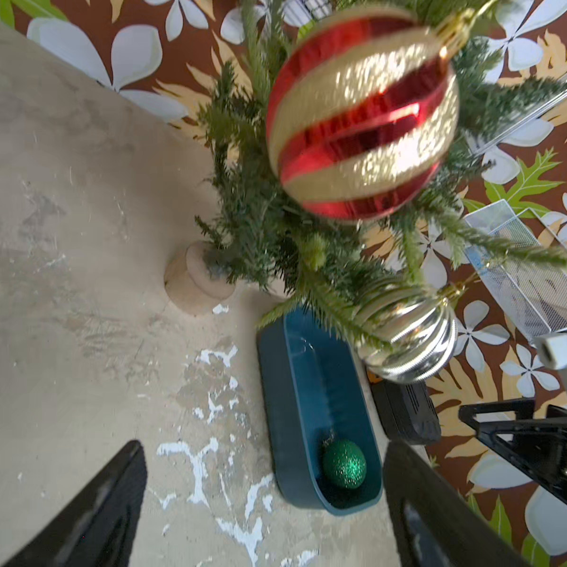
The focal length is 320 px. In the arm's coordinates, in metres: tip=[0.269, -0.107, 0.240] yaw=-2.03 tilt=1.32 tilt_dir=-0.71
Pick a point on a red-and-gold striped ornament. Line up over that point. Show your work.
Red-and-gold striped ornament: at (361, 119)
Where the gripper would land: (32, 536)
Offset right in the image ~ -0.018 m (measured parallel to the ground, though from here the point appears right of the landing spot)
Offset up in the image ~ 0.085 m
Image right, in the arm's axes = (cos(yaw), sin(yaw)) = (cos(-2.03), sin(-2.03)) = (-0.443, -0.896)
Image up, in the arm's axes = (-sin(yaw), cos(yaw)) = (0.896, -0.443)
Move = offset right * image right + offset up * image up = -0.018 * (-0.443, -0.896) + 0.085 * (0.896, -0.443) = (0.084, -0.022) m
Goal = tip + move = (0.269, -0.107) + (0.084, -0.022) = (0.353, -0.129) m
Length of the move = sqrt(0.084**2 + (-0.022)**2) = 0.087 m
Lined up already (within 0.02 m)? 0.087 >= 0.02, so no
